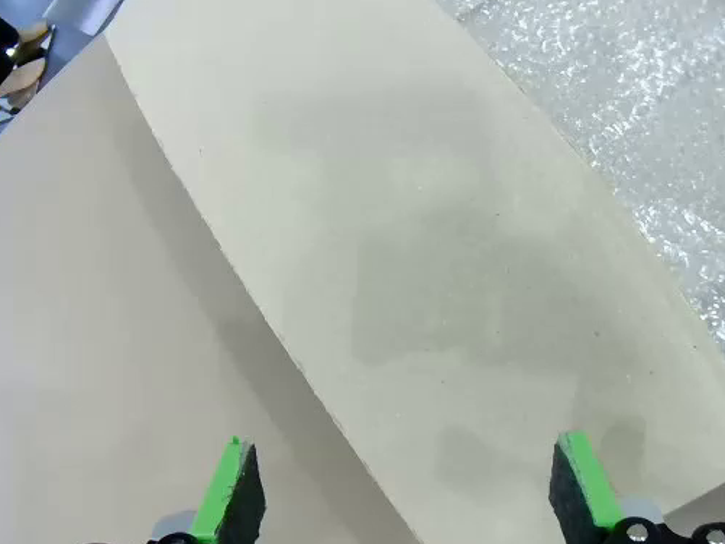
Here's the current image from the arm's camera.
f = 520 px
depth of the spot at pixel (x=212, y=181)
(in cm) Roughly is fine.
Approx. 21 cm.
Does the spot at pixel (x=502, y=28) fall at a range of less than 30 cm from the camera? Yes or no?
Yes.
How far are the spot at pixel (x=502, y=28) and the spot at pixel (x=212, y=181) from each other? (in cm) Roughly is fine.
Approx. 16 cm.
